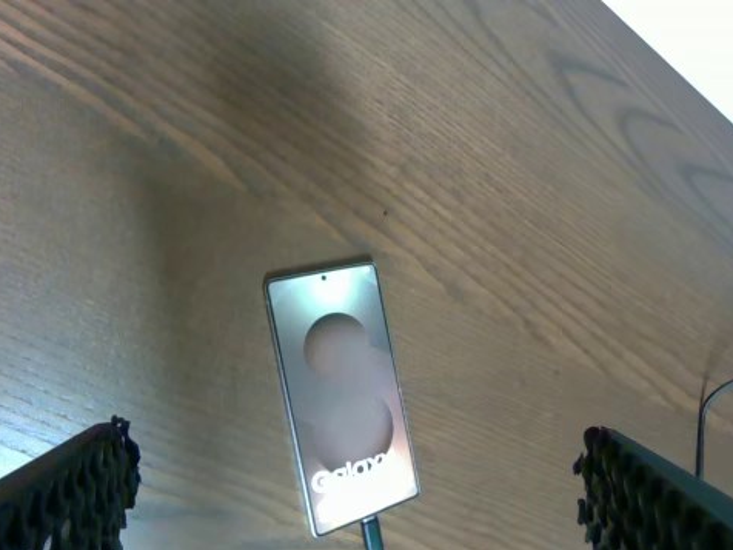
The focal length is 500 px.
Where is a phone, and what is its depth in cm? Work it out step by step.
Position in the image: (356, 469)
Edges: (318, 271), (366, 516)
Size in the image = √((366 - 318)² + (516 - 271)²) = 250 px
Actual size ≈ 16.2 cm
Depth = focal length × actual size / size in the image = 500 × 16.2 / 250 = 32.4 cm
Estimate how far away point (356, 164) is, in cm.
35.7
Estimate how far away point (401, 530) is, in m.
0.34
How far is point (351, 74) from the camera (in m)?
0.36
